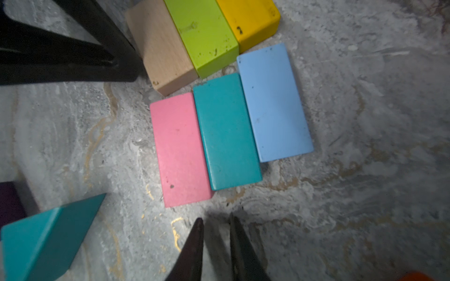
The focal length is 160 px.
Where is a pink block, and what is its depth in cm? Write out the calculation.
Position in the image: (181, 150)
Edge pixels: (157, 155), (202, 145)
Apparent size = √((202 − 157)² + (155 − 145)²) = 46 px
Real size ≈ 2.8 cm
Depth = focal length × real size ÷ apparent size = 160 × 2.8 ÷ 46 = 9.7 cm
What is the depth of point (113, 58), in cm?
9.8
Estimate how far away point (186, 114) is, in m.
0.094
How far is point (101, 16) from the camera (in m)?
0.072
